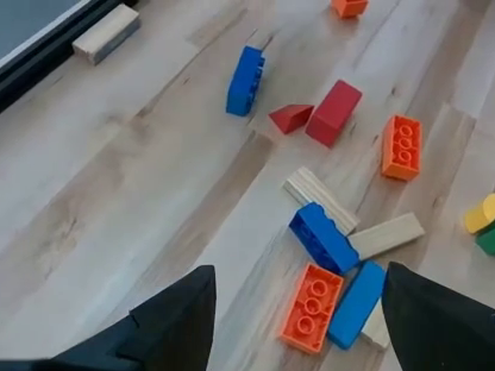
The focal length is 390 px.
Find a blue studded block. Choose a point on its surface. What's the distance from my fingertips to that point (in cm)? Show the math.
Where the fingertips would meet: pixel (297, 285), depth ~ 11.0 cm
Blue studded block: pixel (331, 250), depth ~ 32.0 cm
Ahead = object depth - fingertip depth = 32.0 - 11.0 = 21.0 cm
Right of the fingertips ~ 4.8 cm
Down from the fingertips ~ 0.8 cm
Distance = sqrt(ahead**2 + right**2 + down**2) = sqrt(21.0**2 + 4.8**2 + 0.8**2) = 21.6 cm
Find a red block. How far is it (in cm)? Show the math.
Position in the image: (333, 112)
Edges: (317, 139), (348, 84)
Size in the image = sqrt((348 - 317)**2 + (139 - 84)**2) = 63 px
True size ~ 6.7 cm
Distance = focal length * true size / size in the image = 390 * 6.7 / 63 = 41.5 cm
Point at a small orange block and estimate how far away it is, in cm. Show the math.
Position in the image: (320, 284)
Edges: (298, 347), (325, 270)
Size in the image = sqrt((325 - 298)**2 + (347 - 270)**2) = 82 px
True size ~ 6.8 cm
Distance = focal length * true size / size in the image = 390 * 6.8 / 82 = 32.3 cm
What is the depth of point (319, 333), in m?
0.303
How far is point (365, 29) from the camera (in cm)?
48.9
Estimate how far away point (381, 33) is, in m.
0.491
